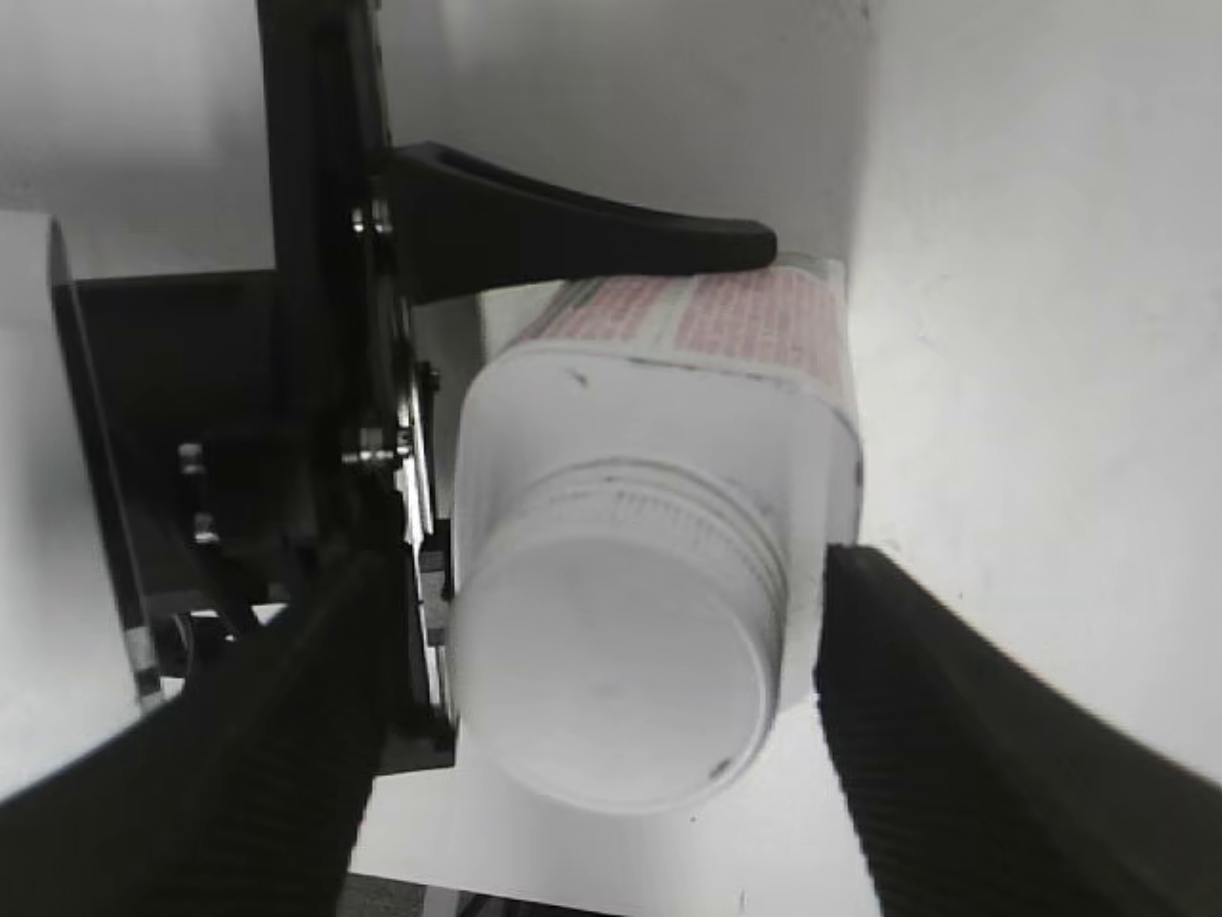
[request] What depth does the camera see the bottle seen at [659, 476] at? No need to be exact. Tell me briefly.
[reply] The range from the camera to the bottle seen at [659, 476] is 11 centimetres.
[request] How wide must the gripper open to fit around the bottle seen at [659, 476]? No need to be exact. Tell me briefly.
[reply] The estimated width of the bottle seen at [659, 476] is 6 centimetres.
